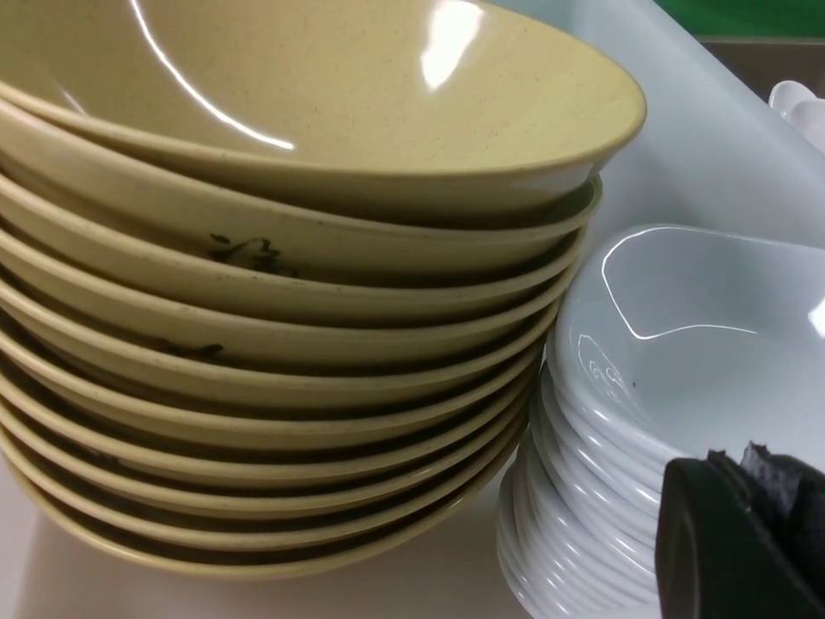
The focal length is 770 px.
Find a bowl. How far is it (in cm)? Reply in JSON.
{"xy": [331, 134], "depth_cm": 34.3}
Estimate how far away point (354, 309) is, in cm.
19.9
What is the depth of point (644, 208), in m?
0.470
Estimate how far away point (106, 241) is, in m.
0.184
